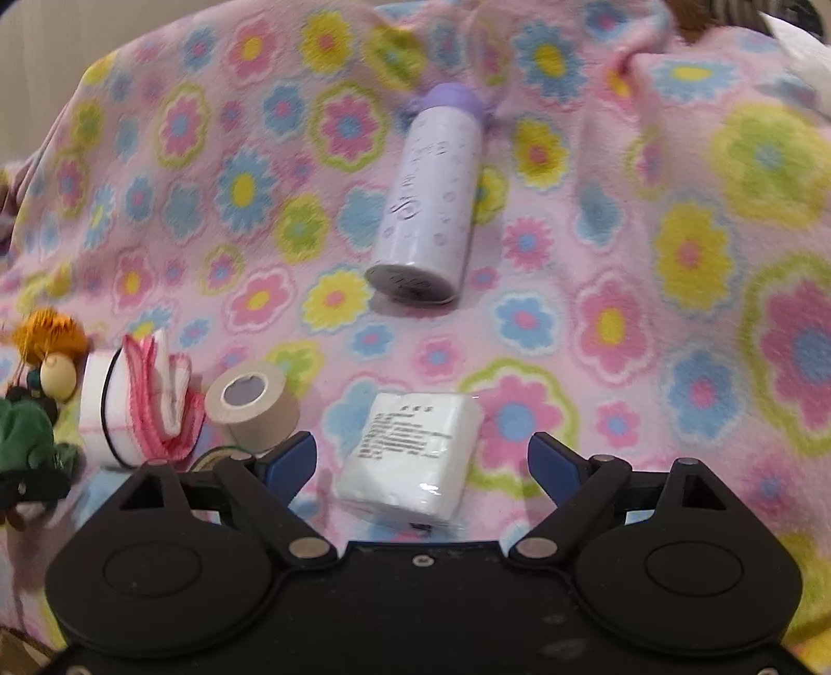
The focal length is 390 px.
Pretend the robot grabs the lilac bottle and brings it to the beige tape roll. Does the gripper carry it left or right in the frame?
left

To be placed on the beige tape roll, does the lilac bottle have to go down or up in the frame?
down

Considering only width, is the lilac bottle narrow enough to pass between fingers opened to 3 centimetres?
no

